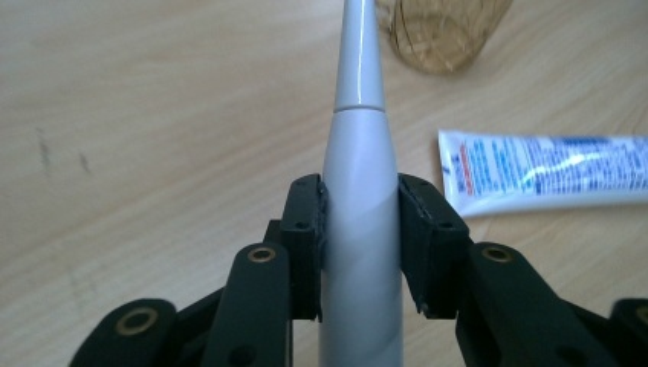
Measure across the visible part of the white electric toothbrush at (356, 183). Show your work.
Physical span ≈ 2.1 cm
Opposite edges: (324, 183), (398, 183)
Span in pixels = 398 - 324 = 74 px
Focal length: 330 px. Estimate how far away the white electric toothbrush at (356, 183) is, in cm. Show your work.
Depth = focal length * physical span / span in pixels = 330 * 2.1 / 74 = 9.4 cm
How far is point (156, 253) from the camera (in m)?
0.187
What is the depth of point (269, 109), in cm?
23.1
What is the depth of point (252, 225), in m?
0.196
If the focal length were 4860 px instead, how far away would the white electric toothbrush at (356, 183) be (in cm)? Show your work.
Depth = focal length * physical span / span in pixels = 4860 * 2.1 / 74 = 137.9 cm
